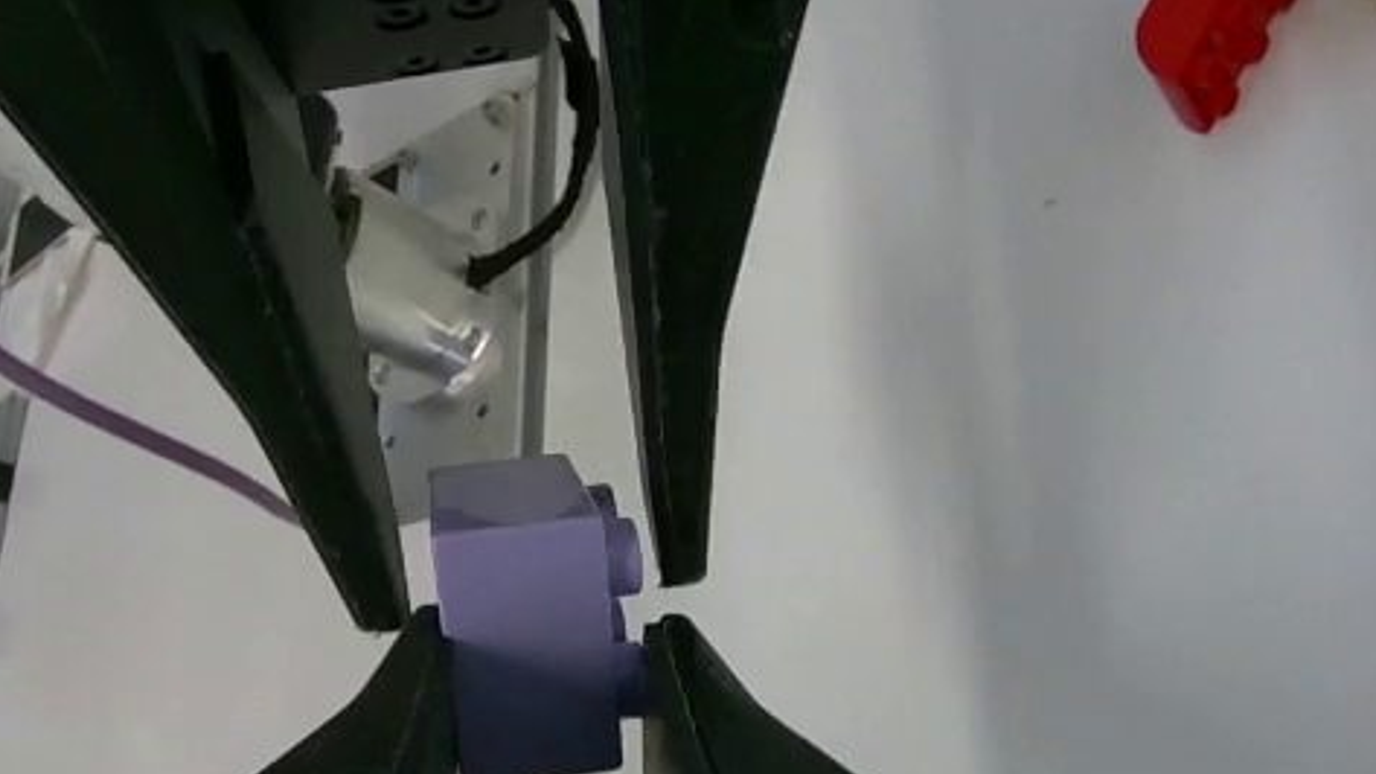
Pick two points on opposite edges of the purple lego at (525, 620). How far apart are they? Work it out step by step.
Physical span ≈ 2.0 cm
Edge pixels: (444, 630), (618, 610)
Span in the image = √((618 − 444)² + (630 − 610)²) = 175 px
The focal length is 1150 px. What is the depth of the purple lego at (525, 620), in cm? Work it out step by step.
Distance from the camera = focal length × physical span ÷ span in the image = 1150 × 2.0 ÷ 175 = 13.1 cm
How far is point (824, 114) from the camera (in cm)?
41.2
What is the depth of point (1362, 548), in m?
0.267
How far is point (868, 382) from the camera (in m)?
0.370
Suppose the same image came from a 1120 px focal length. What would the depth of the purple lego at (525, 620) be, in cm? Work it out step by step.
Distance from the camera = focal length × physical span ÷ span in the image = 1120 × 2.0 ÷ 175 = 12.8 cm
